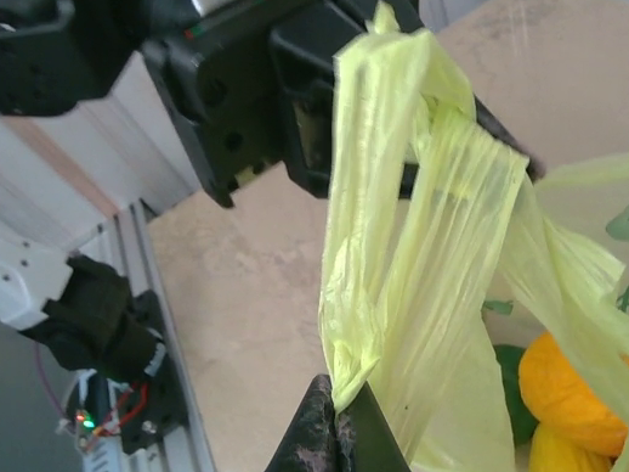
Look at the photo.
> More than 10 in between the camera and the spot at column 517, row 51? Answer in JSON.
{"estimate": true}
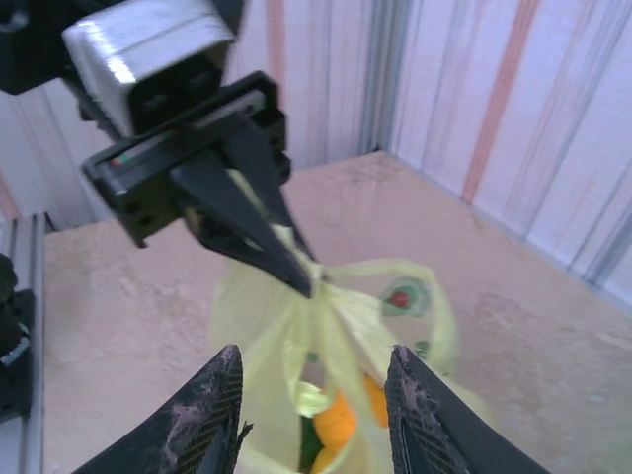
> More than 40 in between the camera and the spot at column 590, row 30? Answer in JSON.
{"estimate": false}
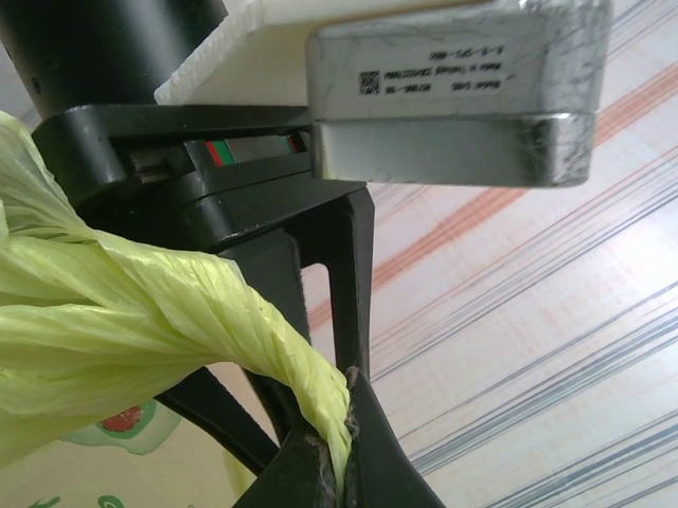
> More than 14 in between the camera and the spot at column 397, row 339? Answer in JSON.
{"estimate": true}
